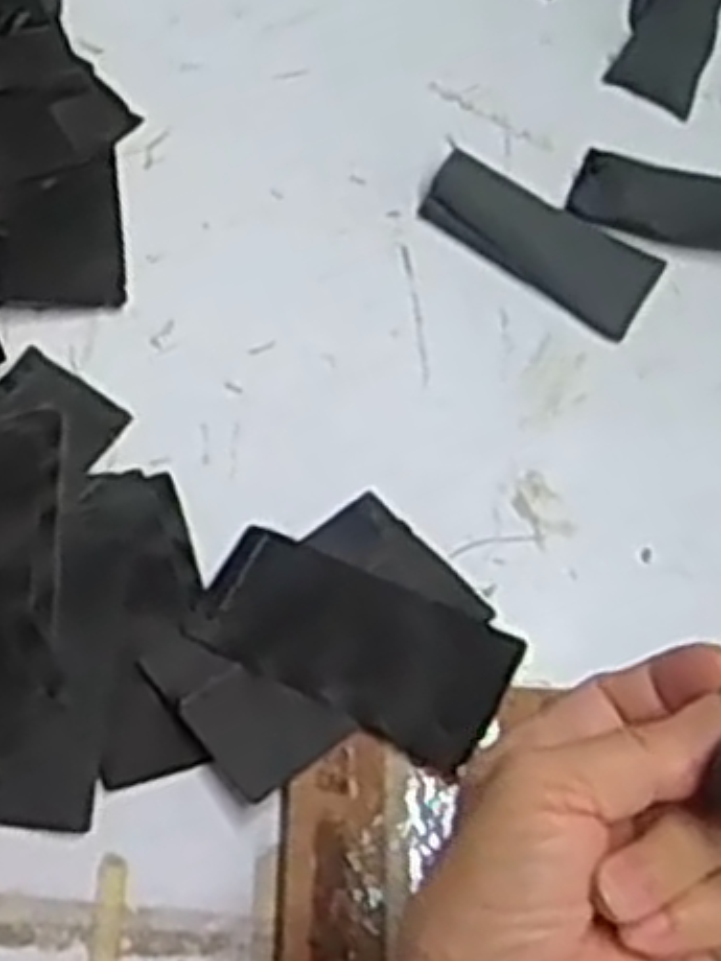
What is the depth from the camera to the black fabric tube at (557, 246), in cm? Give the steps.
Edge pixels: (430, 181), (642, 305)
Physical span across the line of sight ≈ 10.7 cm
Apparent span = √((642 − 430)² + (305 − 181)²) = 246 px
Focal length ≈ 1490 px
Depth = focal length × physical span ÷ apparent span = 1490 × 10.7 ÷ 246 = 64.8 cm
